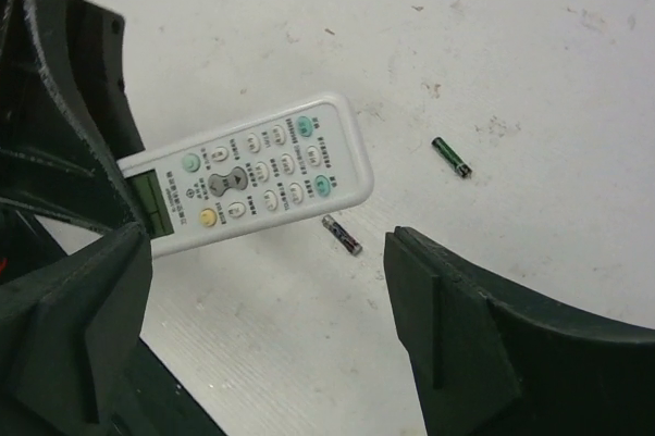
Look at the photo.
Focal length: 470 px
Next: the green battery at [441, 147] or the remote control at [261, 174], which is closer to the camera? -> the remote control
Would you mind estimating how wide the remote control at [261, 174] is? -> about 0.046 m
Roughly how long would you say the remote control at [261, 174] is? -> about 0.103 m
